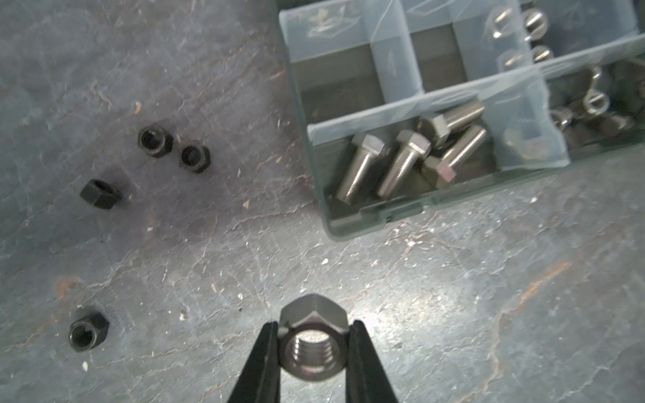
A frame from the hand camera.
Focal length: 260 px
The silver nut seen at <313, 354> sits 9.2 centimetres from the camera.
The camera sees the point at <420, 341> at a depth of 21.6 centimetres.
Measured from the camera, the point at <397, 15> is 15.6 centimetres away.
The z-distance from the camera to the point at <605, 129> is 20.5 centimetres.
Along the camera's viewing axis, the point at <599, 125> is 20.8 centimetres out.
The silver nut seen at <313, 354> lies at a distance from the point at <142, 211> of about 17.9 centimetres.
